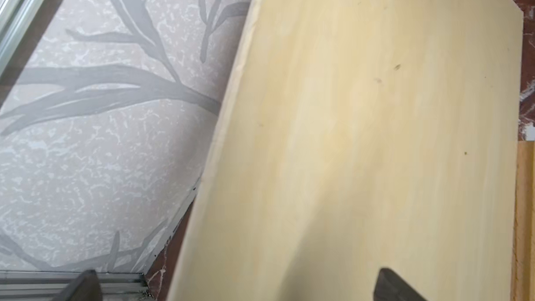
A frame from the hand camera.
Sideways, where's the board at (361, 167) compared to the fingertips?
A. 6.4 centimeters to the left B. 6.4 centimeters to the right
B
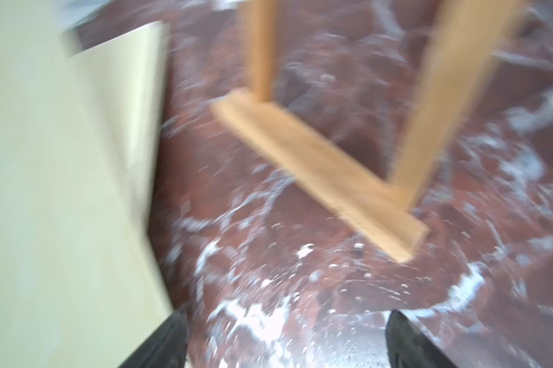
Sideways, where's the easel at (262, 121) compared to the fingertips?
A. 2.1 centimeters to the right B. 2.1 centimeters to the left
B
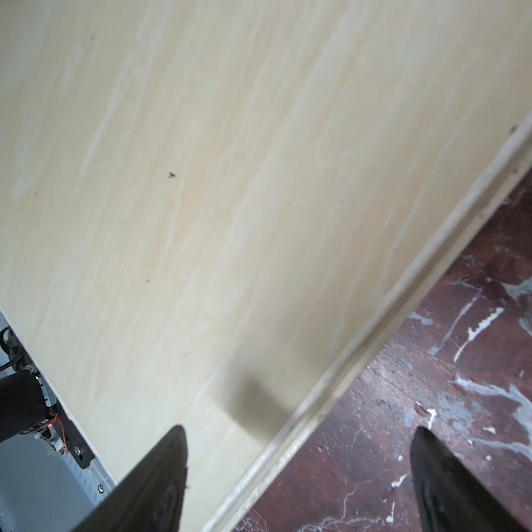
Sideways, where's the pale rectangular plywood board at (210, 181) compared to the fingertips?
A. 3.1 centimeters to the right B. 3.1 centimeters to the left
B
